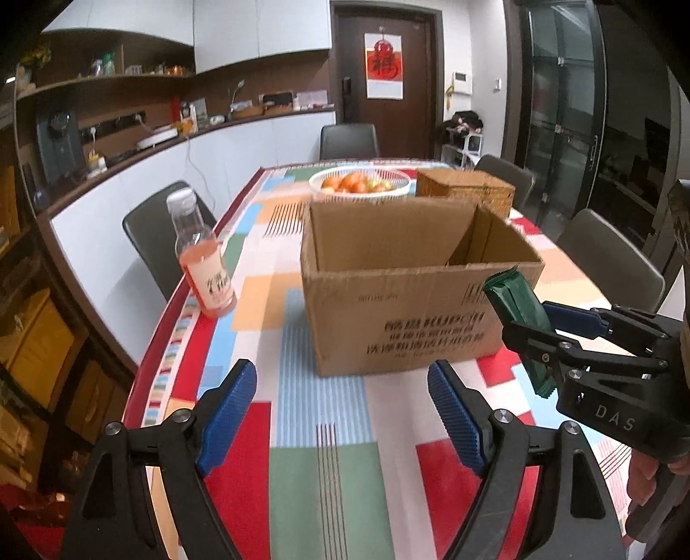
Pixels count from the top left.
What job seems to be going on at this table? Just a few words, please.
Packing items with grippers
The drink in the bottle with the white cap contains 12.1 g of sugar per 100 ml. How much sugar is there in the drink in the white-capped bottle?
The drink contains 12.1 g of sugar per 100 ml.
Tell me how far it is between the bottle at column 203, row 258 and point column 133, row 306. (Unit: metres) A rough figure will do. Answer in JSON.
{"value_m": 0.82}
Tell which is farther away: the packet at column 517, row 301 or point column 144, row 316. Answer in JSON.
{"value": "point column 144, row 316"}
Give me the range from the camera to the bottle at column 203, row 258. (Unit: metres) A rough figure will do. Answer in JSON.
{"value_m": 0.32}
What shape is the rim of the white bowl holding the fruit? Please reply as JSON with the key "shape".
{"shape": "round"}
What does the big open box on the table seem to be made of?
The open box seems to be made of brown corrugated cardboard.
